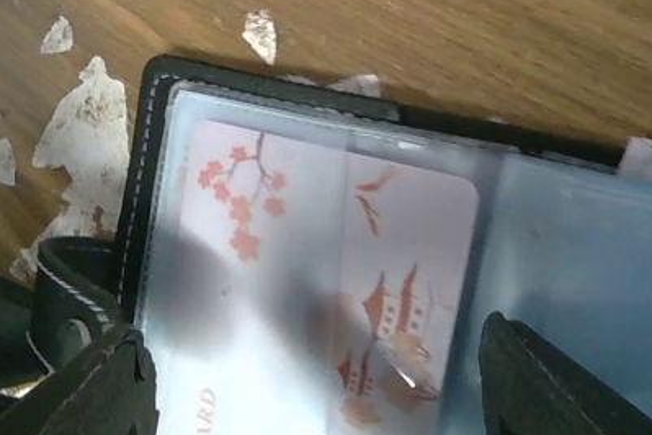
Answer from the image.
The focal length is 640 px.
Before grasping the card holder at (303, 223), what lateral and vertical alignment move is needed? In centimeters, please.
left: 0.2 cm; up: 1.1 cm
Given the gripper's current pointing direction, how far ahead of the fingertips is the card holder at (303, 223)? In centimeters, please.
2.0 cm
